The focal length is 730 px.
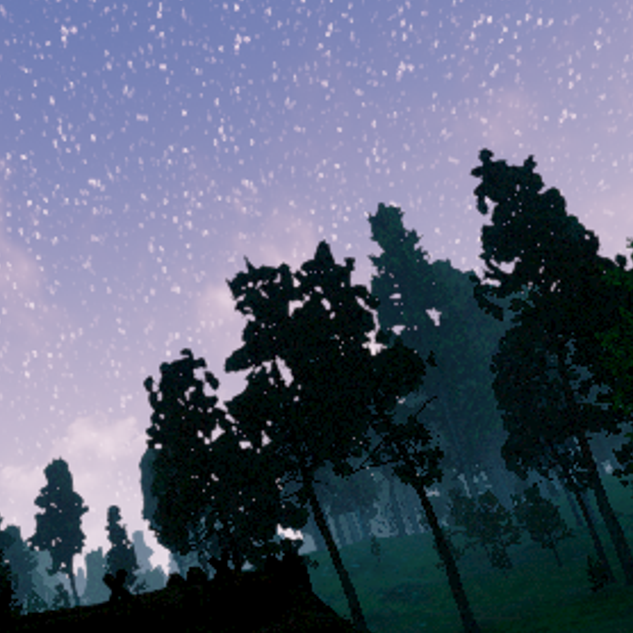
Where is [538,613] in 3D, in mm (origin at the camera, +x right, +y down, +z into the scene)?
(18526, 24786, 59496)

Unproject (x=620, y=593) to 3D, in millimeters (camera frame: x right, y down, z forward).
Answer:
(25356, 23103, 59813)

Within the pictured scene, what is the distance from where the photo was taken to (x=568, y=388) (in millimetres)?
69599

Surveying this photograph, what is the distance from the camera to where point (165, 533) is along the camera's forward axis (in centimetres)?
5698

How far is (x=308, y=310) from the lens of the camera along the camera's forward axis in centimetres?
7046

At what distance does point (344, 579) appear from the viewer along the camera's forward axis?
181ft

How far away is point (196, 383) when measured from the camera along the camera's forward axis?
63.2 metres

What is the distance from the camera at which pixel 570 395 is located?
69308 mm

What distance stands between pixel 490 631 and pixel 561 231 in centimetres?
3680

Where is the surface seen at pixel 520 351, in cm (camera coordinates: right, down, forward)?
(1871, 336, 6715)

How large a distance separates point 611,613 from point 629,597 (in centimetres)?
424

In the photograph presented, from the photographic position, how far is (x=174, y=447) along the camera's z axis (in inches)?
2341

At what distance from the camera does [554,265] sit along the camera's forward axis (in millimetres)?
64805

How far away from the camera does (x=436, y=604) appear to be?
77.8 metres

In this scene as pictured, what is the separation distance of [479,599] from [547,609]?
14075 millimetres
